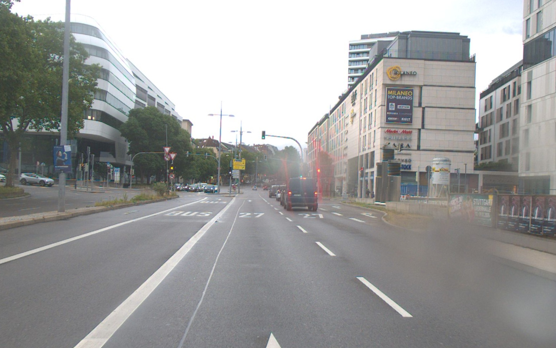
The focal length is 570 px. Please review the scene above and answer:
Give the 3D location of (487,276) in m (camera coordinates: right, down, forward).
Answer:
(3.81, 1.78, 10.57)

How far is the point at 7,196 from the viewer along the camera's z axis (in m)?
45.0

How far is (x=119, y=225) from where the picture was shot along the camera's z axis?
66.7ft

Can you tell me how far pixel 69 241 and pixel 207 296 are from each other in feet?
27.0

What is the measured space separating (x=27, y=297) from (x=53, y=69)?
5498cm

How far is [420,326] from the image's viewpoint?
6.67m

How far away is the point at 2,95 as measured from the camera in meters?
38.2

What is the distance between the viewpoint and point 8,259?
11439 mm

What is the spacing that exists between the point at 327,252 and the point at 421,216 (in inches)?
643

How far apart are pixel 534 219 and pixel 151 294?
9.81 meters

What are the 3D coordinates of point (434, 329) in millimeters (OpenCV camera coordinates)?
(1777, 1681, 6545)

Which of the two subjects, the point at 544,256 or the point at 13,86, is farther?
the point at 13,86

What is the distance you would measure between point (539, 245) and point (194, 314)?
980 cm

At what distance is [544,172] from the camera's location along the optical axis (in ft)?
228

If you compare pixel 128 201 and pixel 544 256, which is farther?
pixel 128 201

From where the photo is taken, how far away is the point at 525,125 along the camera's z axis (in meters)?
75.0

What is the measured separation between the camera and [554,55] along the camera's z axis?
2685 inches

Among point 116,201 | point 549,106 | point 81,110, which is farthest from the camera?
point 549,106

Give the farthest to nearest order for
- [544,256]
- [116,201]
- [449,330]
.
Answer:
[116,201]
[544,256]
[449,330]

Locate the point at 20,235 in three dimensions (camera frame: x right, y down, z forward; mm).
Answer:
(-7324, 1677, 16150)

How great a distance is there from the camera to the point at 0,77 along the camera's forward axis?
4085cm

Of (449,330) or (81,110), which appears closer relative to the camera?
(449,330)

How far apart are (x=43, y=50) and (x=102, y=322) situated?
52.0 m
